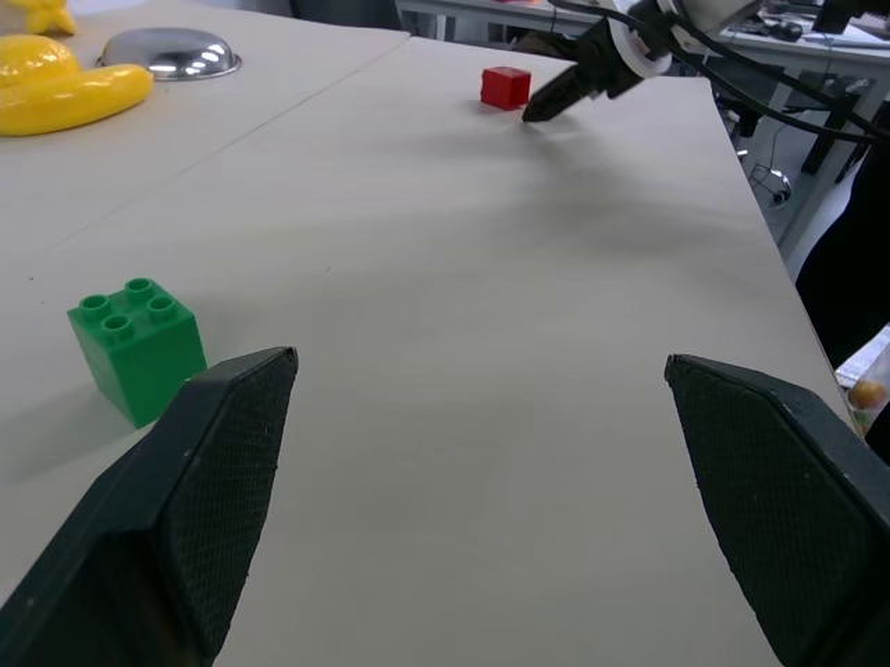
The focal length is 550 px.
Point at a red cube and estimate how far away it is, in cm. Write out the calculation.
Location: (505, 84)
Edges: (481, 88), (529, 88)
Apparent span = 529 - 481 = 48 px
Physical span ≈ 4.7 cm
Distance from the camera = focal length * physical span / apparent span = 550 * 4.7 / 48 = 53.9 cm
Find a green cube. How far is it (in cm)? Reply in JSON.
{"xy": [136, 334], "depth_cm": 19.1}
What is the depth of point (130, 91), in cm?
46.4
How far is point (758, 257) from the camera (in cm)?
35.2
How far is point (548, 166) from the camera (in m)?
0.440
